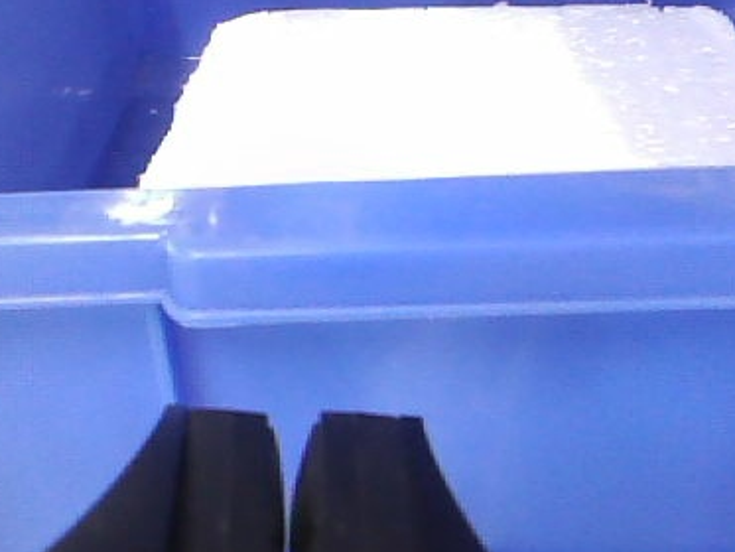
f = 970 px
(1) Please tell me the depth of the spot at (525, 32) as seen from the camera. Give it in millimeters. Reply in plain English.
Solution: Relative to the camera, the spot at (525, 32) sits at a depth of 453 millimeters.
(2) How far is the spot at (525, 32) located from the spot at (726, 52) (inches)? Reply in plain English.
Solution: Between the spot at (525, 32) and the spot at (726, 52), the distance is 3.3 inches.
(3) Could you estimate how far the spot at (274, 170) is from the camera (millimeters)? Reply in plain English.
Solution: Along the camera's viewing axis, the spot at (274, 170) is 344 millimeters out.
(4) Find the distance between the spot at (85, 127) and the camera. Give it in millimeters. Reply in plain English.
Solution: The spot at (85, 127) lies at roughly 473 millimeters from the camera.
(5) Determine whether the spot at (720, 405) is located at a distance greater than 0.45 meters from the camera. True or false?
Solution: False.
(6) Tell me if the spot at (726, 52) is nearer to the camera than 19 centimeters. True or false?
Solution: False.
